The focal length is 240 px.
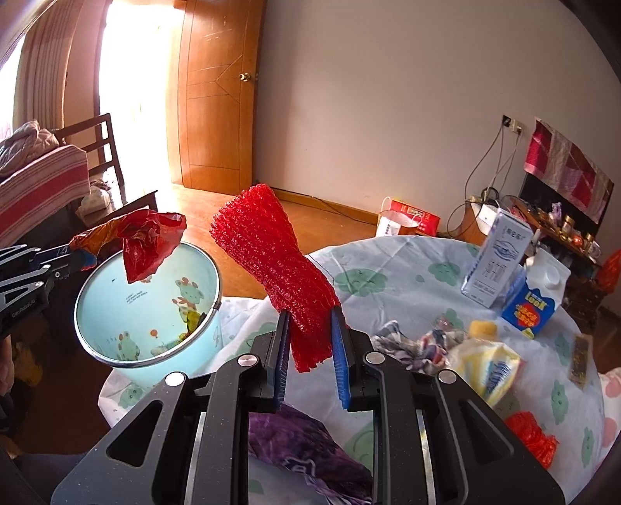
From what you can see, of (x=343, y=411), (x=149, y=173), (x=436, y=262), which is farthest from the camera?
(x=149, y=173)

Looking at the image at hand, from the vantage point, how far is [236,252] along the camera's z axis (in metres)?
0.132

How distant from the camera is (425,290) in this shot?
0.947ft

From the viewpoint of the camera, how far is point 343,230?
1.609 metres

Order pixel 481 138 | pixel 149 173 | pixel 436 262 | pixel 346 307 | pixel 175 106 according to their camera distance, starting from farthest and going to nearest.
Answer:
pixel 149 173, pixel 175 106, pixel 481 138, pixel 436 262, pixel 346 307

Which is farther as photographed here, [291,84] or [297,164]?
[297,164]

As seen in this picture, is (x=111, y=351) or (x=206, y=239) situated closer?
(x=111, y=351)

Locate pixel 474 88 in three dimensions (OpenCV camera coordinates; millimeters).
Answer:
(1052, -1044, 944)

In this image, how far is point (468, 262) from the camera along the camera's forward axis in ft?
1.143

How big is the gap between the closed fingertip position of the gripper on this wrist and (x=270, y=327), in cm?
10.5

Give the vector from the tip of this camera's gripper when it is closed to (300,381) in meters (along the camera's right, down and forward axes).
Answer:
(-0.007, 0.069, 0.051)

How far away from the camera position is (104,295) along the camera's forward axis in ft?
0.887

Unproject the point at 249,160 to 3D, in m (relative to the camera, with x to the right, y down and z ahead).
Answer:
(-0.442, -0.720, 1.694)

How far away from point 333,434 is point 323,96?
1721 millimetres

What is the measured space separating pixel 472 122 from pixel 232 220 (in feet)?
5.442

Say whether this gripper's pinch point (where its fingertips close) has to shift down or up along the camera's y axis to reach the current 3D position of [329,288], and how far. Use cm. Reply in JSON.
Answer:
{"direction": "up", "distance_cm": 1.9}

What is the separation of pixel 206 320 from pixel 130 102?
3642 mm

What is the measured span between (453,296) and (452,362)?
171mm

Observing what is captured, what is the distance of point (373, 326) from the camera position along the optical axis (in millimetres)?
237

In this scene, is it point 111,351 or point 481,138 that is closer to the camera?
point 111,351

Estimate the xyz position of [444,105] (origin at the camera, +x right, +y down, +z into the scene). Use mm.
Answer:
(861, -938, 1103)

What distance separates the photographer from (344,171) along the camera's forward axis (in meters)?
1.620

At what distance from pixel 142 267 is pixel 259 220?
0.141 m

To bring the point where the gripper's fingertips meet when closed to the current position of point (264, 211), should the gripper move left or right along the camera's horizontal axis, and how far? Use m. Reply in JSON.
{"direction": "left", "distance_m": 0.026}

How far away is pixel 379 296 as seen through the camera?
0.891 feet

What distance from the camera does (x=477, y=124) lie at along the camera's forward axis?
1.068 metres

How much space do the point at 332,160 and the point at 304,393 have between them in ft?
5.400
